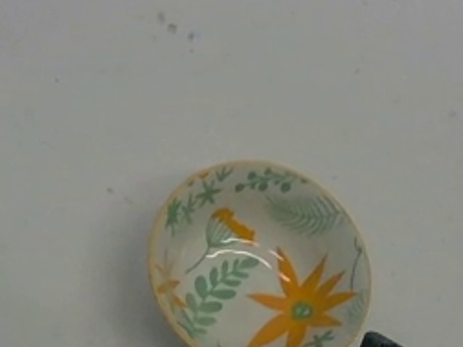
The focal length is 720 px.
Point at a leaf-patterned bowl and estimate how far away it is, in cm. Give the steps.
Pixel: (258, 257)
Edges: (149, 269), (368, 269)
Span in the image = 368 - 149 = 219 px
Actual span: about 11.7 cm
Depth = focal length * actual span / span in the image = 720 * 11.7 / 219 = 38.5 cm
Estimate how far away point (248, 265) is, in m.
0.424
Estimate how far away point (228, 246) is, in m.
0.425
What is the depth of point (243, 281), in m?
0.421
